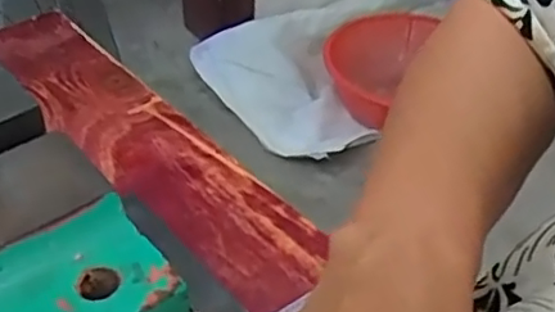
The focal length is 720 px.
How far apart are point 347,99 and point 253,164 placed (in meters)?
0.31

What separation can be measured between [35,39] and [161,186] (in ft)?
0.54

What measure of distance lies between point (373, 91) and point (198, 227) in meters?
1.32

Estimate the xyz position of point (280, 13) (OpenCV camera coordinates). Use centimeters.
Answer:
(0.7, -33.8, 171.2)

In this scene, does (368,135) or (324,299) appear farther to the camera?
(368,135)

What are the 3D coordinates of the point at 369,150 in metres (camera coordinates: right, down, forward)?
(0.188, -0.010, 1.477)

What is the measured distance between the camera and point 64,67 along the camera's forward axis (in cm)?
44.0

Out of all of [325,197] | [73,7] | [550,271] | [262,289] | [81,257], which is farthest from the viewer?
[325,197]

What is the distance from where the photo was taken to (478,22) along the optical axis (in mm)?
340

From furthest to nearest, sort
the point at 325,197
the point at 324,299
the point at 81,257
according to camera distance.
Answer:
the point at 325,197 → the point at 81,257 → the point at 324,299

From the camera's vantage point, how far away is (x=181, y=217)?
1.145 ft

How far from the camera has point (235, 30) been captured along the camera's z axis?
5.555ft

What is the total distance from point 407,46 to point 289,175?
56.4 centimetres

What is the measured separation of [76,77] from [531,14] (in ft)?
0.85

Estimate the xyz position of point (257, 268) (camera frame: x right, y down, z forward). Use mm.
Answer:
(-9, 52, 328)

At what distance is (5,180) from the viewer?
26.5 centimetres

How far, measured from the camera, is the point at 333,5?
183.1 cm

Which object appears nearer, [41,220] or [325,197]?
[41,220]

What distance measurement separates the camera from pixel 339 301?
22.8cm

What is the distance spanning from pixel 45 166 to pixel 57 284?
0.05 metres

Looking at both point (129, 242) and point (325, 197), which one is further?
point (325, 197)

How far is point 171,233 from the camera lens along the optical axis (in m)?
0.34

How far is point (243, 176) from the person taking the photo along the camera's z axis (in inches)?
14.75
